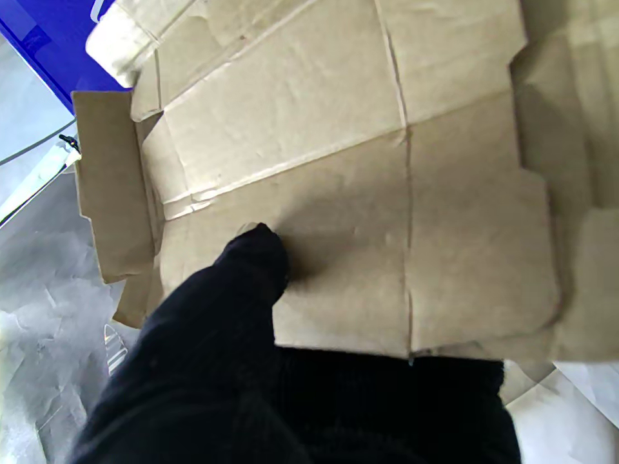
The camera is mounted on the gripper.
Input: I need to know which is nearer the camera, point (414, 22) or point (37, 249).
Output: Point (414, 22)
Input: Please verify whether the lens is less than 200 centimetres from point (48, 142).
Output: Yep
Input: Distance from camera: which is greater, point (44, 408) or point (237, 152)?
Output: Point (44, 408)
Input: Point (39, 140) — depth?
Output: Approx. 135.6 centimetres
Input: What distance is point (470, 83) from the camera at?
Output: Approx. 8.3 centimetres
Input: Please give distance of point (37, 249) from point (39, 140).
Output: Approx. 64.1 centimetres
